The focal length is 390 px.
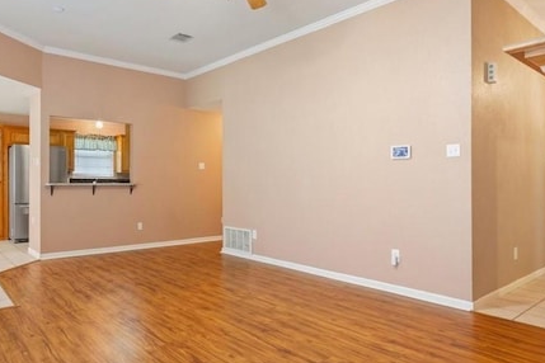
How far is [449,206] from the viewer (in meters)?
3.51

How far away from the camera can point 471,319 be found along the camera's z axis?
323 centimetres

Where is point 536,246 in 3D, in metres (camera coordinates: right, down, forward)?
(2.86, 0.71, 4.62)

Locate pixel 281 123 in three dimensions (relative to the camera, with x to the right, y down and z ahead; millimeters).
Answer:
(95, -737, 4995)

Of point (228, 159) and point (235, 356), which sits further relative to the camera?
point (228, 159)

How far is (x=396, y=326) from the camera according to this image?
3.03 meters

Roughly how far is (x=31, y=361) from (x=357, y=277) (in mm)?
3008

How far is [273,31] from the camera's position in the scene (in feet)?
15.5

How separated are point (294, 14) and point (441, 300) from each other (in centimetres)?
315

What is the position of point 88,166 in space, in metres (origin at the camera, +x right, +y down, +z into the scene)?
(-2.92, -0.23, 5.94)

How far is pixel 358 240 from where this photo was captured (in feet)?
13.6

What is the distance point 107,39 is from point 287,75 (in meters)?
2.35

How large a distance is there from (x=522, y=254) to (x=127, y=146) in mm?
5289

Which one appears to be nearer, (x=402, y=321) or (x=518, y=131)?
(x=402, y=321)

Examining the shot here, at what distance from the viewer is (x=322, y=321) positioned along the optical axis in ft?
10.2

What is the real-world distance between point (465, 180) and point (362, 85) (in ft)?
4.56

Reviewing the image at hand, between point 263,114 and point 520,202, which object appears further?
point 263,114

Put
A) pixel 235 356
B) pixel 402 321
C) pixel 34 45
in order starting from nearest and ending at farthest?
pixel 235 356 < pixel 402 321 < pixel 34 45

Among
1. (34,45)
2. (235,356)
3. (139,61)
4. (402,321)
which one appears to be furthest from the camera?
(139,61)

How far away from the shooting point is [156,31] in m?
4.55

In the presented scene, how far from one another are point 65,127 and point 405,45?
15.6 ft

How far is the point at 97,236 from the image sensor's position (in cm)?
559

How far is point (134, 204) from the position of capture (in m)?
5.98
